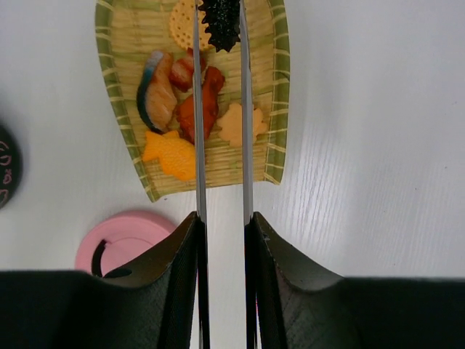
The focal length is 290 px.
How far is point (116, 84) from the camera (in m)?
0.26
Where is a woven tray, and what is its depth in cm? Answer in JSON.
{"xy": [131, 27], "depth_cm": 26.2}
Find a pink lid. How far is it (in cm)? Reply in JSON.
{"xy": [129, 233], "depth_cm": 28.9}
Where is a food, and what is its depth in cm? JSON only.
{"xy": [175, 153], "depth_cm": 25.4}
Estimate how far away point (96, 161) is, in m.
0.30
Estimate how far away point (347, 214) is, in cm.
29.4
